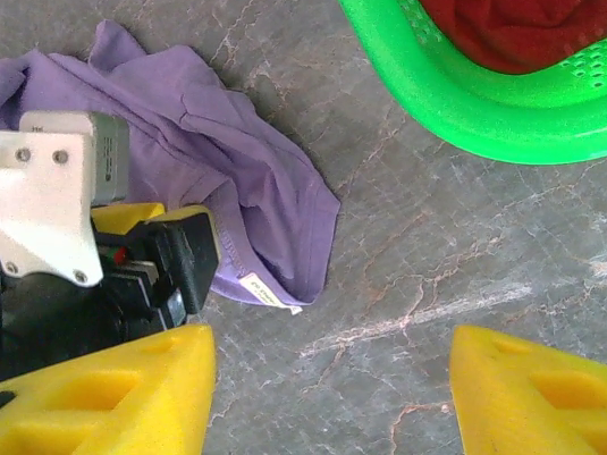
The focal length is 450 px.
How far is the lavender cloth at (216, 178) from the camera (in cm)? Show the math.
True size ≈ 26.0 cm
Endpoints: (27, 54), (329, 252)
Size in the image = √((329 − 27)² + (252 − 54)²) = 361 px
Distance = focal length × true size / size in the image = 450 × 26.0 / 361 = 32.4 cm
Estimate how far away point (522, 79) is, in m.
0.205
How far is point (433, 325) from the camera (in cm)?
28.9
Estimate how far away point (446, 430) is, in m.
0.303
